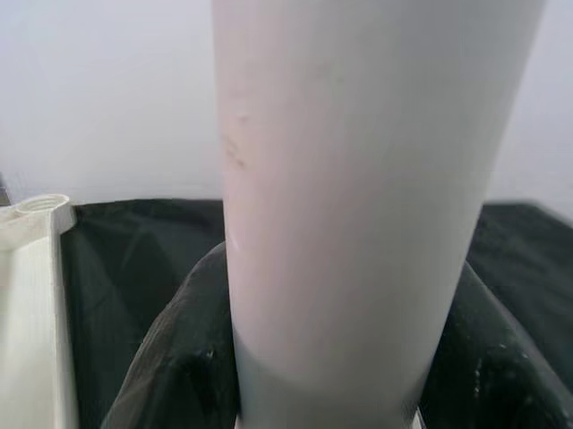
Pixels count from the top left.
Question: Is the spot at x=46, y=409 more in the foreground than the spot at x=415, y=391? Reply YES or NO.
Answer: NO.

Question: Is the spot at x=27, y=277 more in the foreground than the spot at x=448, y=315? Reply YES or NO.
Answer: NO.

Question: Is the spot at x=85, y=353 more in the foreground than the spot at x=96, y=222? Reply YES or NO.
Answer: YES.

